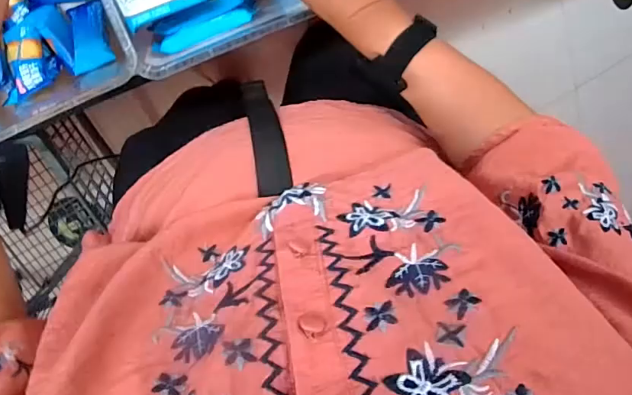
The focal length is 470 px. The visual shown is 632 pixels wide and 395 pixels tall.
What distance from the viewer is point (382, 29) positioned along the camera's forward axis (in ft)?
1.21

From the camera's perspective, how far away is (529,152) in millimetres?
312

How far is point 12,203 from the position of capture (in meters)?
0.32

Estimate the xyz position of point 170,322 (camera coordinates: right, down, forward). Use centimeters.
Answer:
(-7.0, 6.4, 22.3)

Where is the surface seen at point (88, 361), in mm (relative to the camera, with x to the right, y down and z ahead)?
(-105, 84, 199)

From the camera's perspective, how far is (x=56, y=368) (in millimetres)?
193

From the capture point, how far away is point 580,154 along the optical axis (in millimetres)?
306

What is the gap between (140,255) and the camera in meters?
0.25

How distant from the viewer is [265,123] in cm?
37.3

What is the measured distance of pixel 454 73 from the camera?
14.14 inches

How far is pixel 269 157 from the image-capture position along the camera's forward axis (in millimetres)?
343
